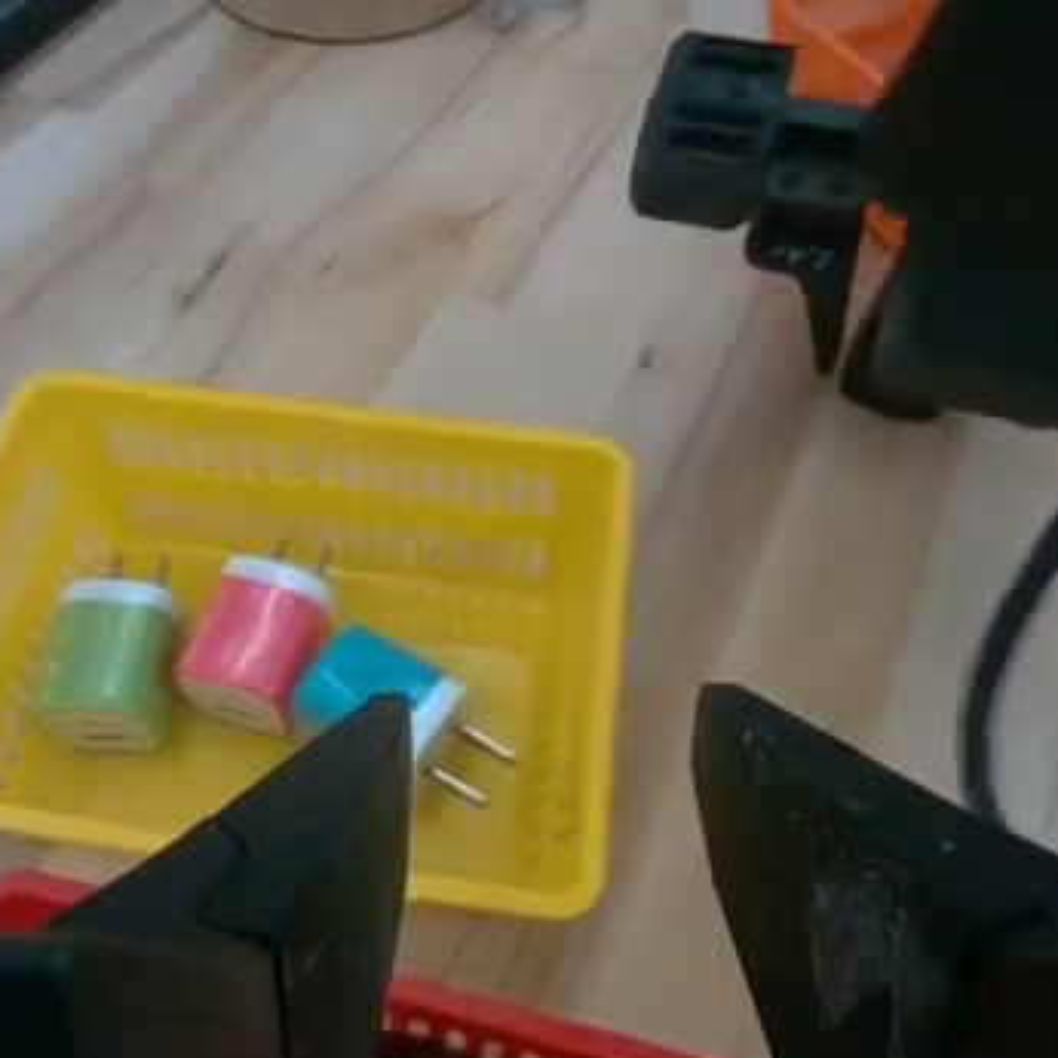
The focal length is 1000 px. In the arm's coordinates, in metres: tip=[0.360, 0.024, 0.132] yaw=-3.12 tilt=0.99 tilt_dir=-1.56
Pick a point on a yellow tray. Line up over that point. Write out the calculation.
Yellow tray: at (476, 578)
Where the gripper would land: (514, 1017)
Offset right in the picture ≈ -0.009 m
Offset up in the picture ≈ 0.111 m
Picture right, in the arm's axes = (cos(yaw), sin(yaw)) = (cos(-3.12), sin(-3.12)) = (-1.000, -0.022)
Picture up, in the arm's axes = (-sin(yaw), cos(yaw)) = (0.022, -1.000)
Move = offset right × picture right + offset up × picture up = -0.009 × (-1.000, -0.022) + 0.111 × (0.022, -1.000) = (0.011, -0.111) m
Goal = tip + move = (0.360, 0.024) + (0.011, -0.111) = (0.371, -0.087) m
Distance to move = √(0.011² + (-0.111)²) = 0.112 m
Lined up before the move (within 0.02 m)? 0.112 ≥ 0.02, so no
